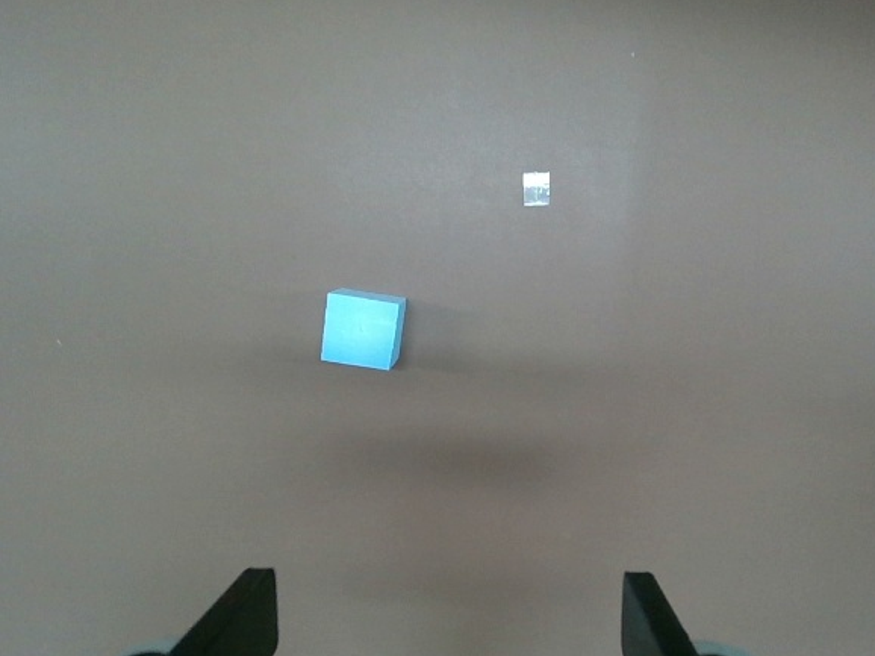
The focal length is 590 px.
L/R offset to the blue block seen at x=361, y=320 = Left by 102 millimeters
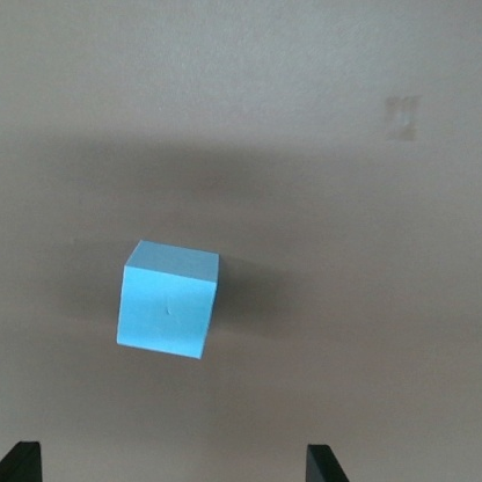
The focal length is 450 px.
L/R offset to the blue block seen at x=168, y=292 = Left by 14 millimeters
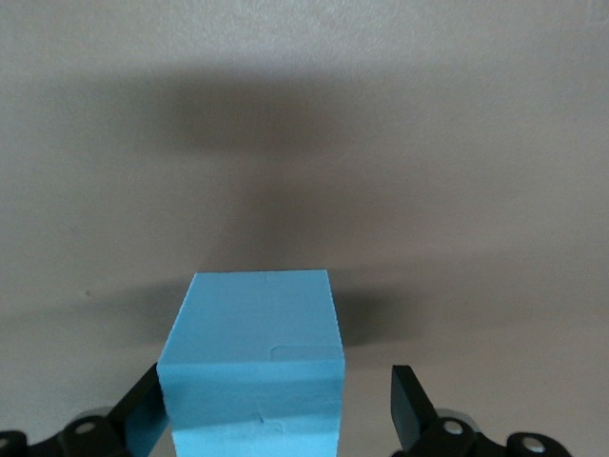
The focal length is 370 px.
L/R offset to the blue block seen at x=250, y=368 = Left by 8 millimeters
